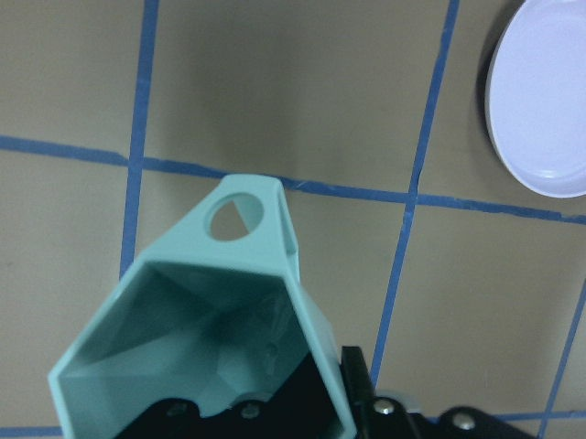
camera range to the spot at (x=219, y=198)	23.1 centimetres
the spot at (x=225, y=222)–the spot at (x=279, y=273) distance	18.2 centimetres
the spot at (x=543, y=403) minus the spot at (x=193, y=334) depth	30.7 centimetres
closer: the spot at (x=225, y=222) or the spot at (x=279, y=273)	The spot at (x=279, y=273)
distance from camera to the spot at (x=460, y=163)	39.9 centimetres
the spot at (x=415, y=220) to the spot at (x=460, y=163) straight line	6.8 centimetres
